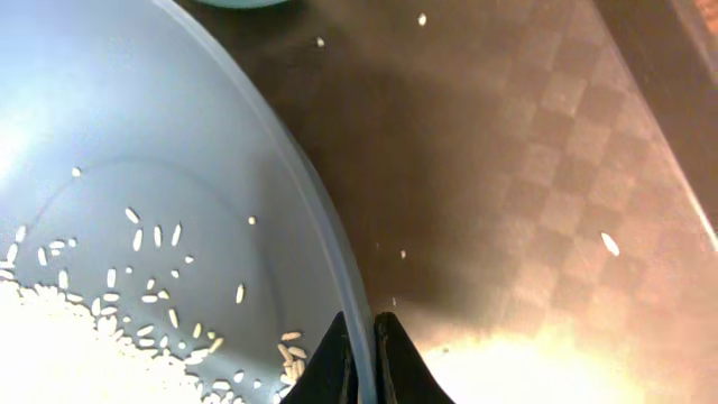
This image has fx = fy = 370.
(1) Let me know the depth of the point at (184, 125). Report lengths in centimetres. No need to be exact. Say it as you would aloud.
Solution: twelve centimetres
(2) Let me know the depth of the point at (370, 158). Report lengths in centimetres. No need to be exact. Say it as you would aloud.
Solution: thirteen centimetres
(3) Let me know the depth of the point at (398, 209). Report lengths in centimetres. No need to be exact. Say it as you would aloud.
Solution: thirteen centimetres
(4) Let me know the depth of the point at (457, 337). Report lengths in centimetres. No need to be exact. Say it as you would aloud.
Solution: twelve centimetres
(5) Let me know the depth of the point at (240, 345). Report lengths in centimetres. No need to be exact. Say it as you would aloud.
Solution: twelve centimetres
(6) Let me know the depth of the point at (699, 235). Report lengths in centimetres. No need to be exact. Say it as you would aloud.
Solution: eleven centimetres
